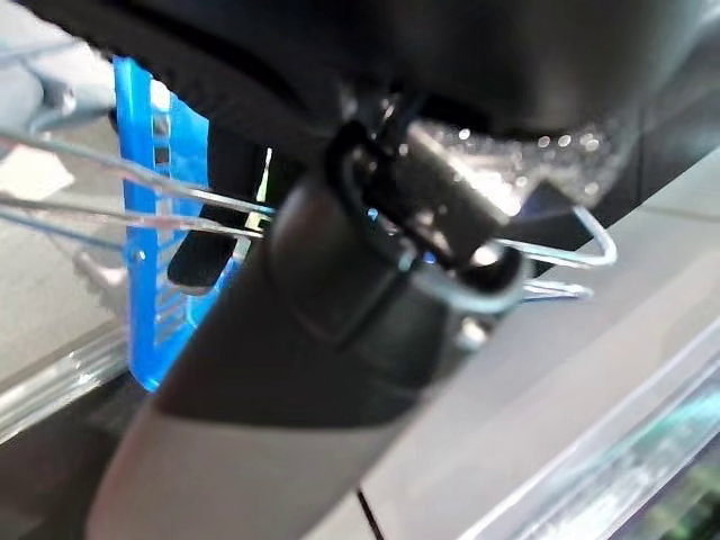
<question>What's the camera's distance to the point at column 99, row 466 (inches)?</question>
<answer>17.9 inches</answer>
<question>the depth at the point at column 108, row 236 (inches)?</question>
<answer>18.8 inches</answer>
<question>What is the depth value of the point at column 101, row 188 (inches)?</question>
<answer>18.0 inches</answer>
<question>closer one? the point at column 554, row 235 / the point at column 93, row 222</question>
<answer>the point at column 93, row 222</answer>
